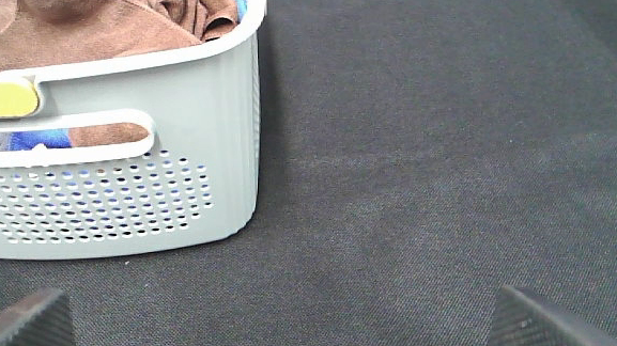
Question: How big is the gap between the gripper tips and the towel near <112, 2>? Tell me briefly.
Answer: 0.410 m.

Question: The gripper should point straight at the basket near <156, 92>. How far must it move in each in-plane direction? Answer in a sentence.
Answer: The move is 0.065 m left and 0.019 m up.

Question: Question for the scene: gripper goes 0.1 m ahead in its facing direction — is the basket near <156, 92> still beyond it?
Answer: yes

